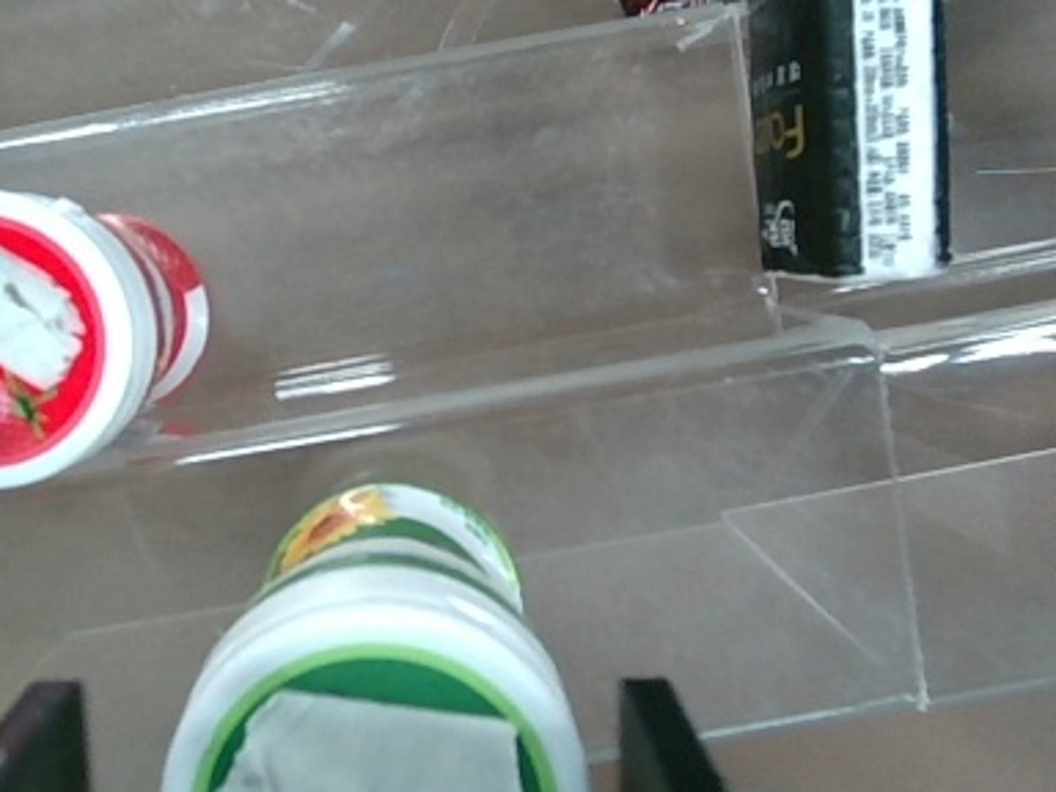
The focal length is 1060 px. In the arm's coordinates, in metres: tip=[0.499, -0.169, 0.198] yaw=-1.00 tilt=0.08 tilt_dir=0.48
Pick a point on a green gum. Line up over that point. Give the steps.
Green gum: pixel (369, 768)
Going straight down, the gripper lands at: (356, 706)
Gap right in the image ≈ 0.004 m
Gap up in the image ≈ 0.002 m
Image right, in the arm's axes = (cos(yaw), sin(yaw)) = (cos(-1.00), sin(-1.00)) = (0.540, -0.841)
Image up, in the arm's axes = (-sin(yaw), cos(yaw)) = (0.841, 0.540)
Move = gap right × image right + gap up × image up = 0.004 × (0.540, -0.841) + 0.002 × (0.841, 0.540) = (0.004, -0.002) m
New position = tip + move = (0.499, -0.169) + (0.004, -0.002) = (0.503, -0.171) m
Length of the move = √(0.004² + (-0.002)²) = 0.004 m
Lined up before the move (within 0.02 m)? 0.004 < 0.02, so yes
